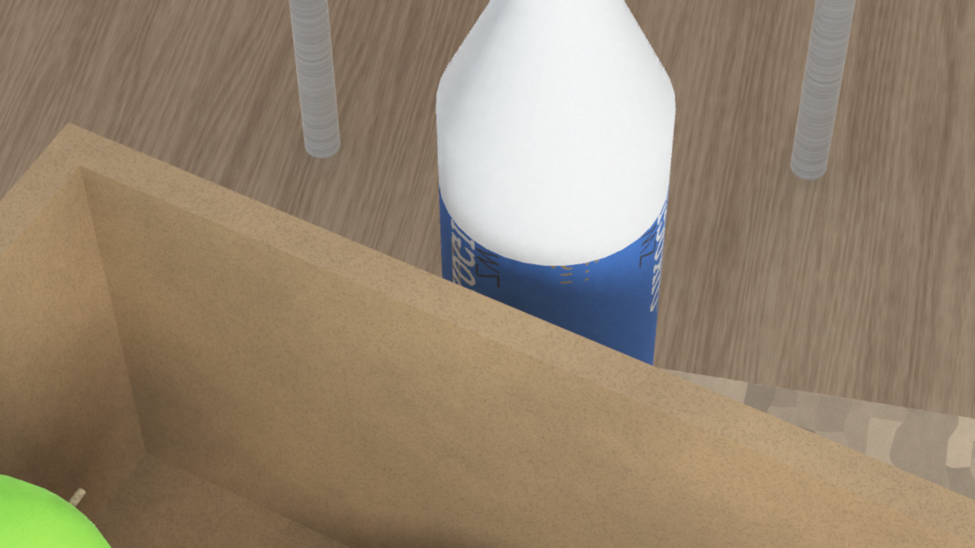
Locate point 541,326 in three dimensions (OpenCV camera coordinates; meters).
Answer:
(0.016, 0.016, 0.668)

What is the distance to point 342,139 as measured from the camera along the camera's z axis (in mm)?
1744

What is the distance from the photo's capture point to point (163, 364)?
30.75 inches

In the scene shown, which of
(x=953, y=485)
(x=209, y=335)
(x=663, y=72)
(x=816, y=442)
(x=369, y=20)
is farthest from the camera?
(x=369, y=20)

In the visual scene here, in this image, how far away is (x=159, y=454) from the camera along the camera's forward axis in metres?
0.836

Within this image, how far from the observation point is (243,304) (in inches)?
28.46

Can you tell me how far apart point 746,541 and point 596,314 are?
0.321 feet

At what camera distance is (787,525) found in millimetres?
660

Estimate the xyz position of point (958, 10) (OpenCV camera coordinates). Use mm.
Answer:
(388, -218, 1827)

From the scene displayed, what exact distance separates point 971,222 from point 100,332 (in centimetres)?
105.1

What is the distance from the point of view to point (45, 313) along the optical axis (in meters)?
0.726

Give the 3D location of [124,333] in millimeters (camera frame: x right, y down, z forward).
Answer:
(-128, 21, 779)

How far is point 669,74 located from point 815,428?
0.962 metres

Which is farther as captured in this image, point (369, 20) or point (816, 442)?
point (369, 20)

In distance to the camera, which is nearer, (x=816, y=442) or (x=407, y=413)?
(x=816, y=442)

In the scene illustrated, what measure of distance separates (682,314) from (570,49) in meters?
0.991

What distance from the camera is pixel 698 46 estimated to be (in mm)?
1804

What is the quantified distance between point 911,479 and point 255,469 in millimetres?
268

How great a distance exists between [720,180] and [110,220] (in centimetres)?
103.7

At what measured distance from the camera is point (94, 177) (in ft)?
2.330

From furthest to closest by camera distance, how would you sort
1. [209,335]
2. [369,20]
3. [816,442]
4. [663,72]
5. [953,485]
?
[369,20], [953,485], [209,335], [663,72], [816,442]

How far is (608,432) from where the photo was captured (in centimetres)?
67.1

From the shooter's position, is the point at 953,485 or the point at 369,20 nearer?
the point at 953,485
